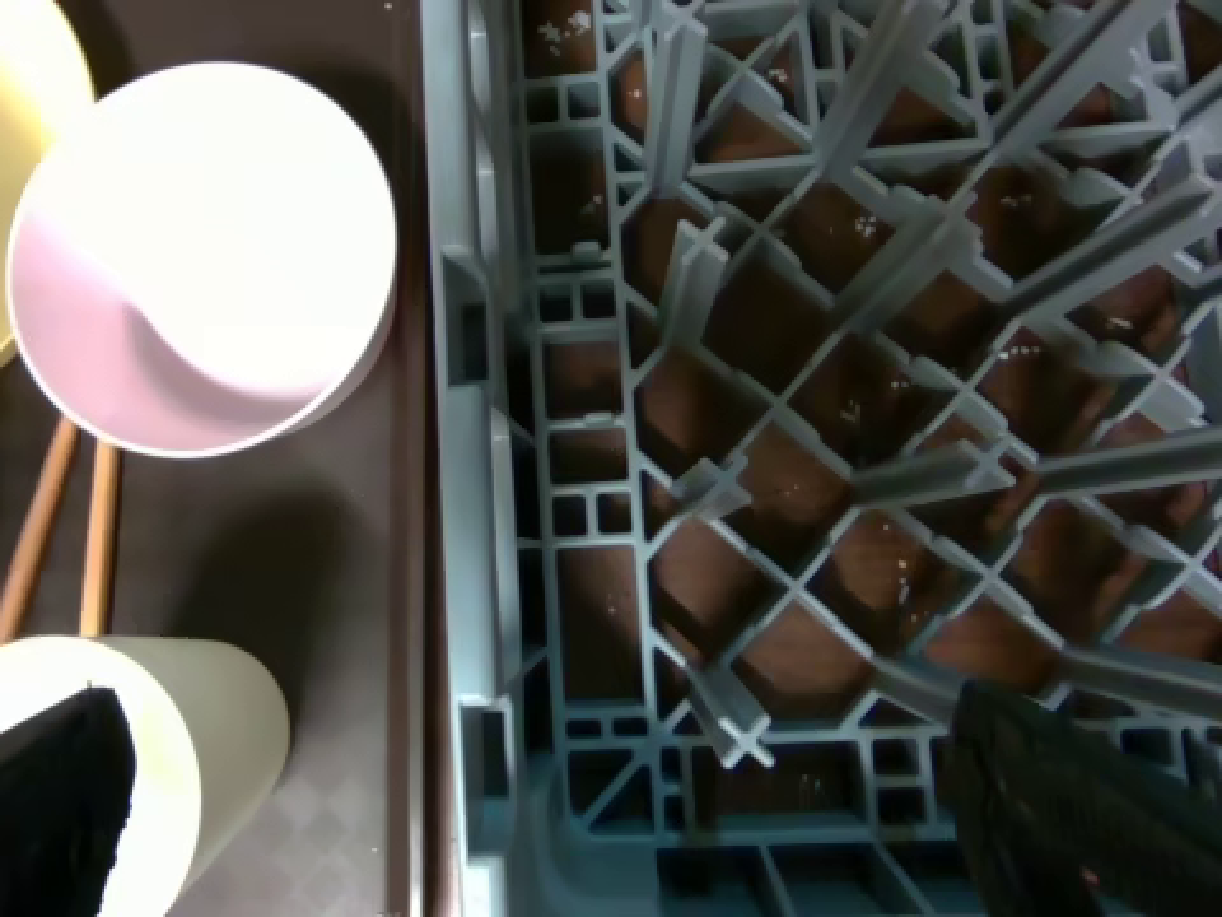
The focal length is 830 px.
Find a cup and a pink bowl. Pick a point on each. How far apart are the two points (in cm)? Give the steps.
Cup: pixel (232, 732), depth ≈ 21.1 cm
Pink bowl: pixel (202, 255), depth ≈ 28.3 cm
Offset across the image ≈ 14.4 cm
Depth offset = 28.3 − 21.1 = 7.2 cm
Distance = √(offset across the image² + depth offset²) = √(14.4² + 7.2²) = 16.1 cm
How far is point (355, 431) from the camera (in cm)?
27.3
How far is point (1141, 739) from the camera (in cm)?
23.0
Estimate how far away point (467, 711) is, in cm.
16.9
